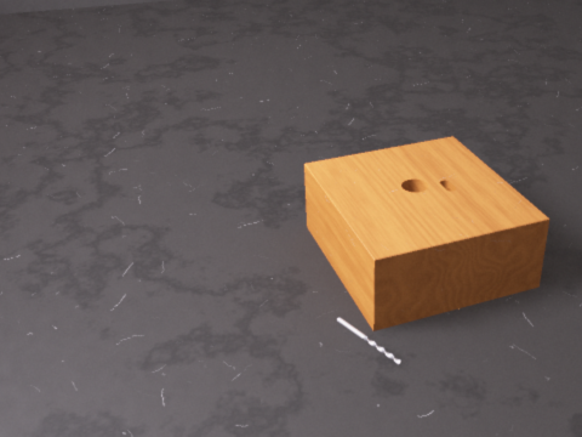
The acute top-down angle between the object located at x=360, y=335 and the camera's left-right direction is 52°.
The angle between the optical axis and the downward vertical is 58°.
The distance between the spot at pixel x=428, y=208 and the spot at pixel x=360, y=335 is 3.7 inches.
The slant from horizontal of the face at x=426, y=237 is 0°.
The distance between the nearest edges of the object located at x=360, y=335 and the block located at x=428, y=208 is 0.3 inches.
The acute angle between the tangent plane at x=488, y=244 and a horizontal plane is 90°.
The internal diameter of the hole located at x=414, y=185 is 0.7 inches.
